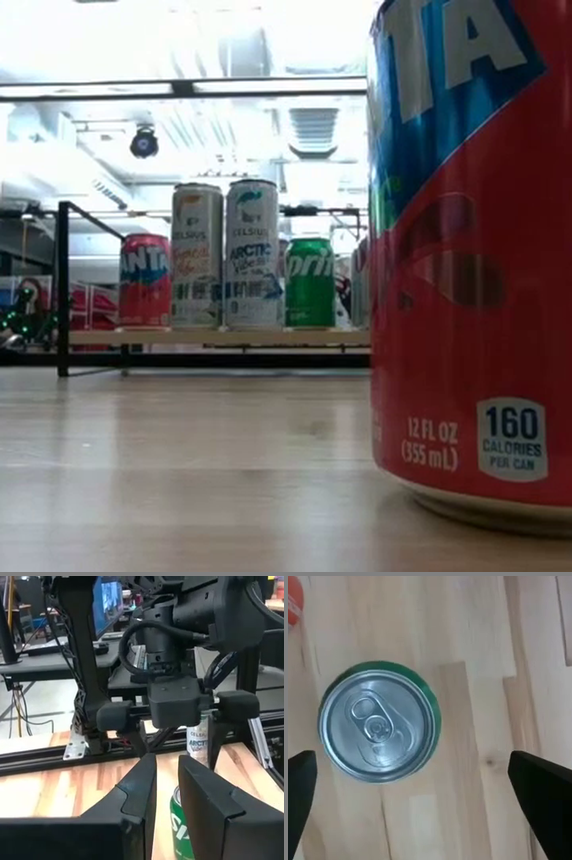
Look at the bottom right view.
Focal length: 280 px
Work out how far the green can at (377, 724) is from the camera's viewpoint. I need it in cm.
about 13.1 cm
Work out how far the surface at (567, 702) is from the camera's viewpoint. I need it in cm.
about 26.9 cm
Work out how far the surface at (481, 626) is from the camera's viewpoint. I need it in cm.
about 25.4 cm
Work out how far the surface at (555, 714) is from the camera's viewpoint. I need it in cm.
about 26.9 cm
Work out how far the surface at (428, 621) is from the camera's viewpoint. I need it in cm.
about 24.9 cm
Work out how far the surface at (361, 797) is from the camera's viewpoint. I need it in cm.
about 25.8 cm
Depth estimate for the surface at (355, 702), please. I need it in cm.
about 12.9 cm
